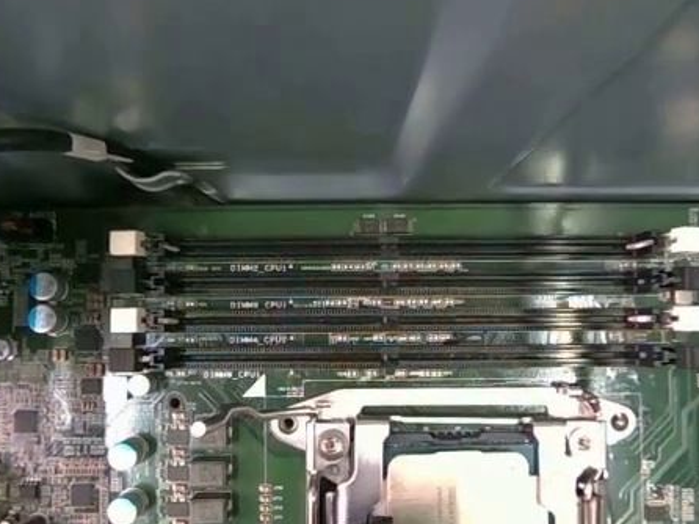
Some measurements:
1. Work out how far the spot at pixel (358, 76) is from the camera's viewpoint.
around 10.4 centimetres
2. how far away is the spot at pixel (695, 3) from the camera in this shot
around 7.9 centimetres
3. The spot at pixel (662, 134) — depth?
around 13.0 centimetres
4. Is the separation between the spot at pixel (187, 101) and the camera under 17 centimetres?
yes
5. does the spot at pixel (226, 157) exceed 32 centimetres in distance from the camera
no
